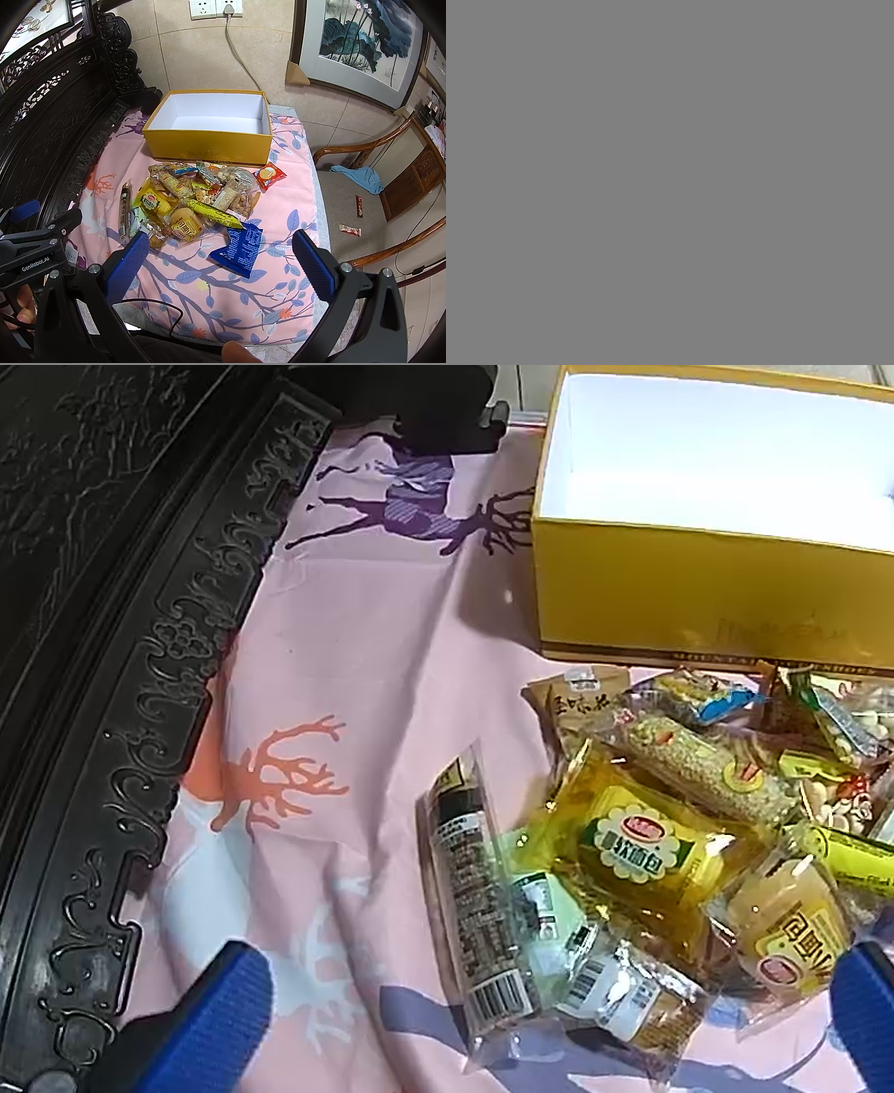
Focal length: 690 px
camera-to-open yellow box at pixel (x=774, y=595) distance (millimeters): 369
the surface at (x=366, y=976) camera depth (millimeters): 348
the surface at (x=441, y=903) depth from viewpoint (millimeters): 360
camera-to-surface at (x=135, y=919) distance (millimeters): 396
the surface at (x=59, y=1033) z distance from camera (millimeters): 287
